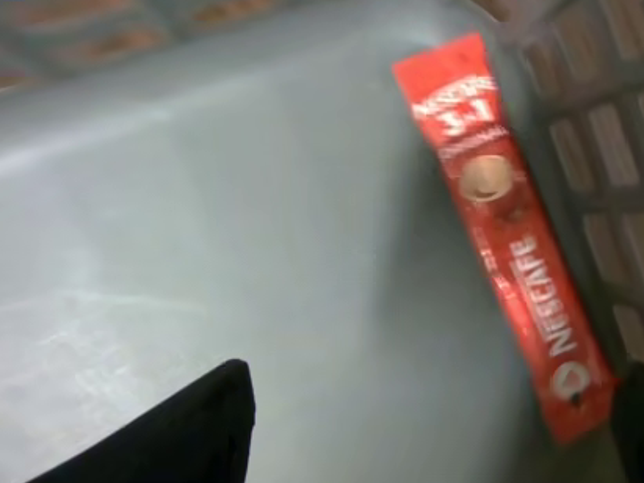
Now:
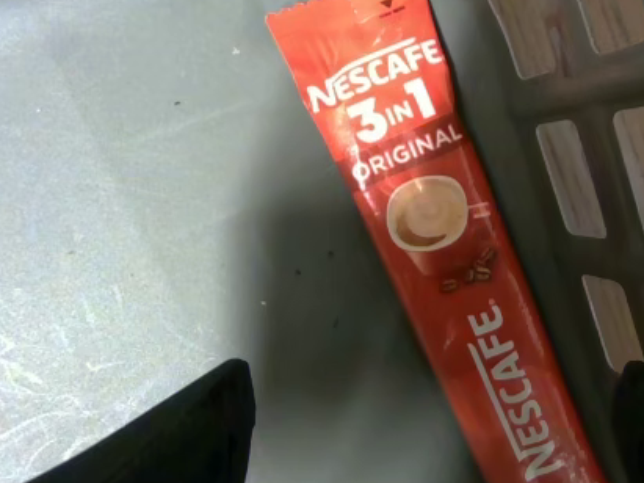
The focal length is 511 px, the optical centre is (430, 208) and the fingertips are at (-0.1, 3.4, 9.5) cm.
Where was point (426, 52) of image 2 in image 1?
[483, 83]
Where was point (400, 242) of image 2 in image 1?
[469, 195]
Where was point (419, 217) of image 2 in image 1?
[480, 180]
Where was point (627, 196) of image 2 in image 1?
[601, 164]
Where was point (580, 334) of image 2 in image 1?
[583, 254]
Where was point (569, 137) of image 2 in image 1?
[568, 130]
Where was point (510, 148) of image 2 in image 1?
[535, 139]
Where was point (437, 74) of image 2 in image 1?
[491, 95]
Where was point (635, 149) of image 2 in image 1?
[603, 135]
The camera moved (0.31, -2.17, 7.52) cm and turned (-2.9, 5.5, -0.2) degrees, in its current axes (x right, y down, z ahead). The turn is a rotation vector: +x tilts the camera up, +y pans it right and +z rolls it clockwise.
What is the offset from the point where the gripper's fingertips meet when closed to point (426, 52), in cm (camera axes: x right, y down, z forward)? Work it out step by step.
Match in image 1: (483, 83)
Lens distortion: small
With the camera's turn undone = (483, 83) rotated by (2.9, -5.5, 0.2) degrees = (435, 56)
Disparity in x = 435 − 426 = 9 px, too small to triangulate
Depth by eye ≈ 11.0 cm
Right of the camera = (x − centre x) × depth ÷ focal length = (426 − 430) × 11.0 ÷ 511 = -0.1 cm
Down from the camera = (y − centre y) × depth ÷ focal length = (52 − 208) × 11.0 ÷ 511 = -3.4 cm
Offset = (right, down, depth) − fingertips = (-0.1, -3.4, 11.0) − (-0.1, 3.4, 9.5) = (0.0, -6.8, 1.5) cm
Would the fingertips close on that exact spot? no
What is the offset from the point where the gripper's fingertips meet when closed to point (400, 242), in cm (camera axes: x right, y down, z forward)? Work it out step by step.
Match in image 1: (469, 195)
Lens distortion: small
With the camera's turn undone = (469, 195) rotated by (2.9, -5.5, 0.2) degrees = (420, 169)
Disparity in y = 169 − 242 = -73 px
Pixels from centre = 169 − 208 = -39 px
Depth = (focal length × move down − pixels from centre × move ahead) ÷ disparity = (511 × (-2.17) − (-39) × 7.52) ÷ (-73) = (-1108.87 − (-293.28)) ÷ (-73) = -815.59 ÷ (-73) = 11.2 cm
Right of the camera = (x − centre x) × depth ÷ focal length = (400 − 430) × 11.2 ÷ 511 = -0.7 cm
Down from the camera = (y − centre y) × depth ÷ focal length = (242 − 208) × 11.2 ÷ 511 = 0.7 cm
Offset = (right, down, depth) − fingertips = (-0.7, 0.7, 11.2) − (-0.1, 3.4, 9.5) = (-0.6, -2.7, 1.7) cm
Would the fingertips close on that exact spot? no
